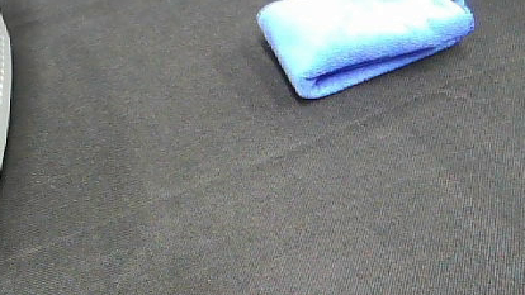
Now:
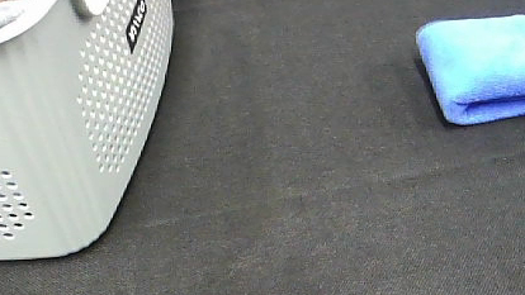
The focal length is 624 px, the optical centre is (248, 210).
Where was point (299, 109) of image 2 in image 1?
[158, 108]
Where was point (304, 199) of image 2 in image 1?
[179, 197]
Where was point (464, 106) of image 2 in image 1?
[313, 81]
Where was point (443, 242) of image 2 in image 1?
[317, 213]
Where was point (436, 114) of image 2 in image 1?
[290, 92]
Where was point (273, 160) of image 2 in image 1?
[140, 164]
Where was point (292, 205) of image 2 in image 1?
[167, 206]
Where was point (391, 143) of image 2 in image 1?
[253, 127]
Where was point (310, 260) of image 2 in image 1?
[194, 257]
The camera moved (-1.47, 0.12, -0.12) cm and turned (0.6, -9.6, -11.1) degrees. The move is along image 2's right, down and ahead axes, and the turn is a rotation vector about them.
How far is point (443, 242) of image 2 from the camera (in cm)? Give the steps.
In image 1: (317, 213)
Lens distortion: small
Without the rotation = (317, 213) rotated by (-0.6, 9.6, 11.1) degrees = (423, 244)
Parallax in x = 423 - 443 = -20 px
Pixels from centre = 423 - 248 = 175 px
Depth = (focal length * move right - pixels from centre * move ahead) / parallax = (624 * (-1.47) - 175 * (-0.12)) / (-20) = (-917.28 - (-21)) / (-20) = -896.28 / (-20) = 44.8 cm
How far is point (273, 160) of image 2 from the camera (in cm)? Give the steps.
In image 1: (140, 164)
Lens distortion: small
Without the rotation = (140, 164) rotated by (-0.6, 9.6, 11.1) degrees = (255, 161)
Parallax in x = 255 - 273 = -18 px
Pixels from centre = 255 - 248 = 7 px
Depth = (focal length * move right - pixels from centre * move ahead) / parallax = (624 * (-1.47) - 7 * (-0.12)) / (-18) = (-917.28 - (-0.84)) / (-18) = -916.44 / (-18) = 50.9 cm
